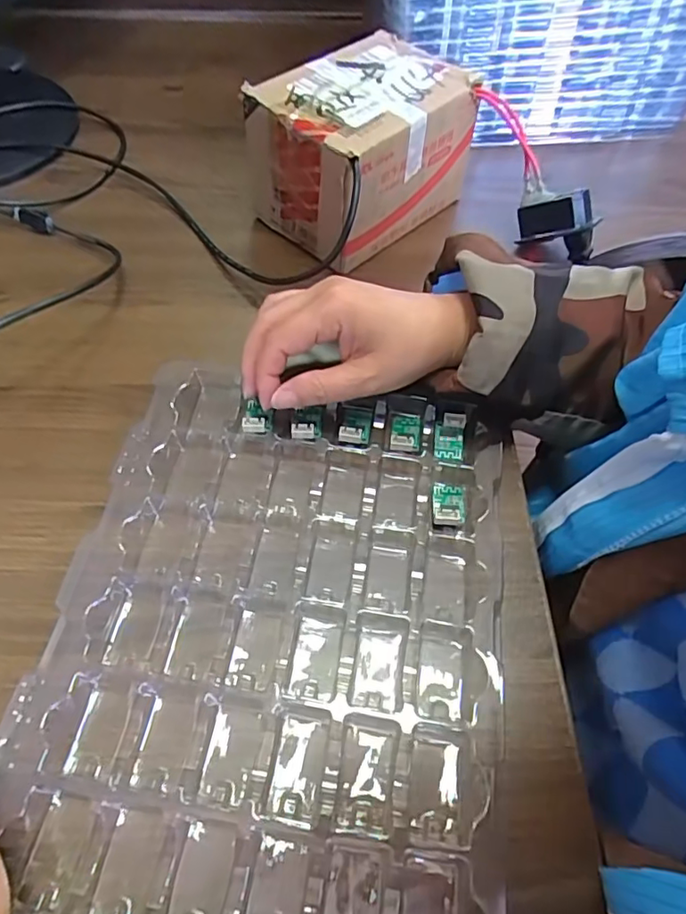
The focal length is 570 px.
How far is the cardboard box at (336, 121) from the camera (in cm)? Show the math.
Opposite edges: (359, 39), (358, 267)
Physical size ≈ 17.2 cm
Size in pixels = √((359 - 358)² + (267 - 39)²) = 228 px
Depth = focal length × physical size / size in pixels = 570 × 17.2 / 228 = 43.0 cm
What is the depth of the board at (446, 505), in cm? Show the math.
Opposite edges: (449, 483), (449, 527)
Physical size ≈ 2.4 cm
Size in pixels = 527 - 483 = 44 px
Depth = focal length × physical size / size in pixels = 570 × 2.4 / 44 = 31.1 cm
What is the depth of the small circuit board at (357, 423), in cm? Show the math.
Opposite edges: (352, 405), (352, 444)
Physical size ≈ 2.4 cm
Size in pixels = 444 - 405 = 39 px
Depth = focal length × physical size / size in pixels = 570 × 2.4 / 39 = 35.1 cm
